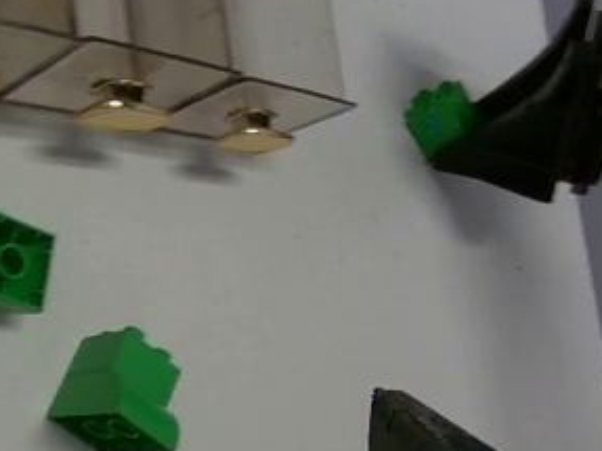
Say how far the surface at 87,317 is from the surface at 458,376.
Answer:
29.9 cm
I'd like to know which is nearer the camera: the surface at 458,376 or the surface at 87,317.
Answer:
the surface at 87,317
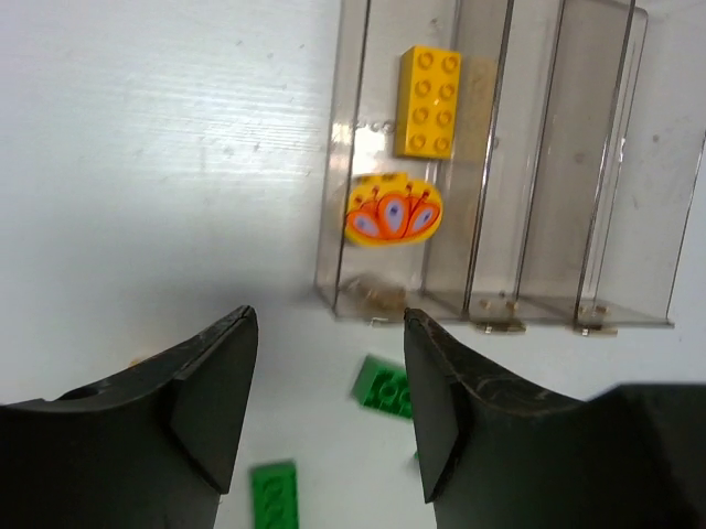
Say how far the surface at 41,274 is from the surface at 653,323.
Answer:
39.0 cm
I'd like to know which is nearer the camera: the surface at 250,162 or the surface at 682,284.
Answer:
the surface at 250,162
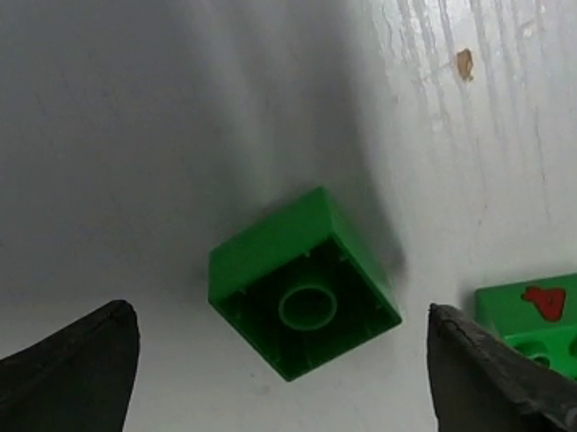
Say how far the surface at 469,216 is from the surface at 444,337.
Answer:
4.1 cm
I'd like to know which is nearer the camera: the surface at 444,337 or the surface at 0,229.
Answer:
the surface at 444,337
